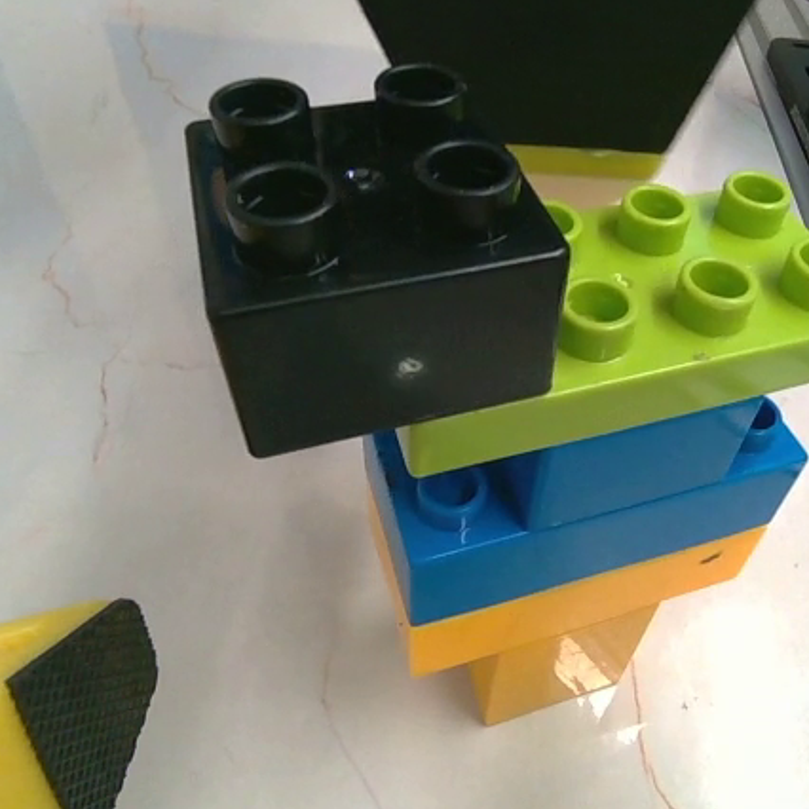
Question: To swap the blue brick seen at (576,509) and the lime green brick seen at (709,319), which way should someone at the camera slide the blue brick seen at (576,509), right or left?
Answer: right

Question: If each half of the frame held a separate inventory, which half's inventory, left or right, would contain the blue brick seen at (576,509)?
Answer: right

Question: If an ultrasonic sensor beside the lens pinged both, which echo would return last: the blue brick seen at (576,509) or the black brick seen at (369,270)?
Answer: the blue brick

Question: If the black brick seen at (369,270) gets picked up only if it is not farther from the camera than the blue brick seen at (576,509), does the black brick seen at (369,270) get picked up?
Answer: yes

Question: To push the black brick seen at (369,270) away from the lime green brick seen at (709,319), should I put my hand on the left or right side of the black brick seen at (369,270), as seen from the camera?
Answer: right

